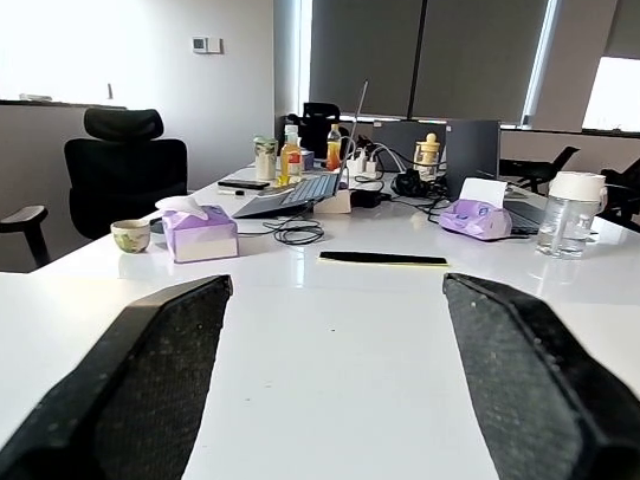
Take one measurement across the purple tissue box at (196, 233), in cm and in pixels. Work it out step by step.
Physical size ≈ 10.6 cm
Endpoints: (165, 237), (237, 229)
Apparent size = √((237 − 165)² + (237 − 229)²) = 72 px
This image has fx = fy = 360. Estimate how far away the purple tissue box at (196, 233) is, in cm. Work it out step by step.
Depth = focal length × physical size ÷ apparent size = 360 × 10.6 ÷ 72 = 53.0 cm
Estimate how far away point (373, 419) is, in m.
0.28
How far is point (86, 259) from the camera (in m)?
0.53
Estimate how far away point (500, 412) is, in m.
0.07
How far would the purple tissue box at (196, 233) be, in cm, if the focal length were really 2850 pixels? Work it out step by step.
Depth = focal length × physical size ÷ apparent size = 2850 × 10.6 ÷ 72 = 419.6 cm
